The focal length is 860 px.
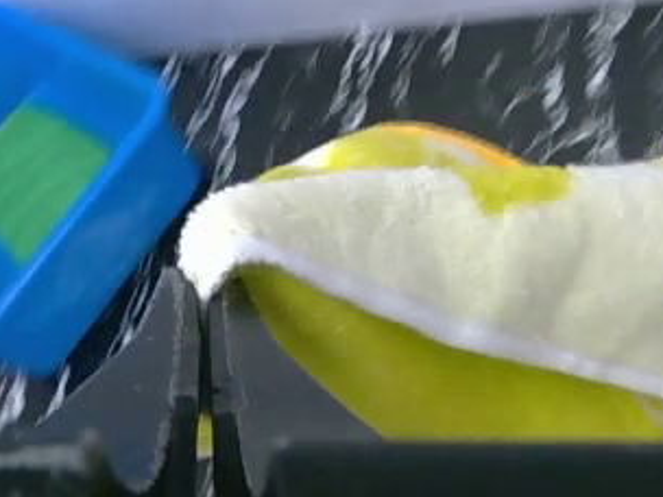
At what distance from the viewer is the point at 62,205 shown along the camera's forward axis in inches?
34.42

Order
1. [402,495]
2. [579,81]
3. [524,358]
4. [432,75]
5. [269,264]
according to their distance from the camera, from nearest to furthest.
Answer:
[402,495] → [269,264] → [524,358] → [579,81] → [432,75]

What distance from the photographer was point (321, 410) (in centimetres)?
8.8

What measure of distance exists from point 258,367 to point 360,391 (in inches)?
2.12

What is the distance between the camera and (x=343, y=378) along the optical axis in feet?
0.488

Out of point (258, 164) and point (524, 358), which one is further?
point (258, 164)

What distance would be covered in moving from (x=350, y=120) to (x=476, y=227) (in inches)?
24.72

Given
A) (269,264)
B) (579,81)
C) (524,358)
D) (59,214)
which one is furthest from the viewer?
(59,214)

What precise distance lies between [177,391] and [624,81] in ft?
2.129

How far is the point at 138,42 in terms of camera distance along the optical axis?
0.917m

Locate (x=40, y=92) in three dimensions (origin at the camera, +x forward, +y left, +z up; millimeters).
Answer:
(966, 344, 184)

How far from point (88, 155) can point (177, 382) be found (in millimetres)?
842

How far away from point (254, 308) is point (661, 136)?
586 mm

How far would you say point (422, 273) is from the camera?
0.152 meters

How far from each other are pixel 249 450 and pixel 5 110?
100.6 centimetres

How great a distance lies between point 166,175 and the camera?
0.777 metres

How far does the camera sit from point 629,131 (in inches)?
25.96

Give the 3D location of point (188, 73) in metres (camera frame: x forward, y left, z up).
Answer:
(0.899, 0.154, 0.189)

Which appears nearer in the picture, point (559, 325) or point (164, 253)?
point (559, 325)

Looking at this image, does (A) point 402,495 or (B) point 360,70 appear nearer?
(A) point 402,495

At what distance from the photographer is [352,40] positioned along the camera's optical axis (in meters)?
0.819

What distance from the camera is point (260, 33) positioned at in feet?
2.804

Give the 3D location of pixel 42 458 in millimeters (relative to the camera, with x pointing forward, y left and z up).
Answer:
(34, 12, -8)
